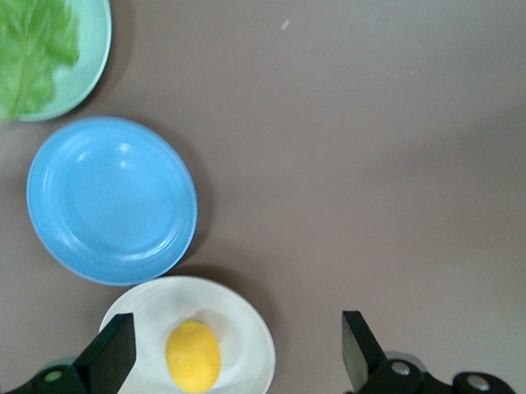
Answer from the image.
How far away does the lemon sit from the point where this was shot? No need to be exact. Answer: Approximately 41 centimeters.
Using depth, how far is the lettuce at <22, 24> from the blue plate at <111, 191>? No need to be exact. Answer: Approximately 19 centimeters.
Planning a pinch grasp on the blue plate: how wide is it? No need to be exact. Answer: Approximately 19 centimeters.
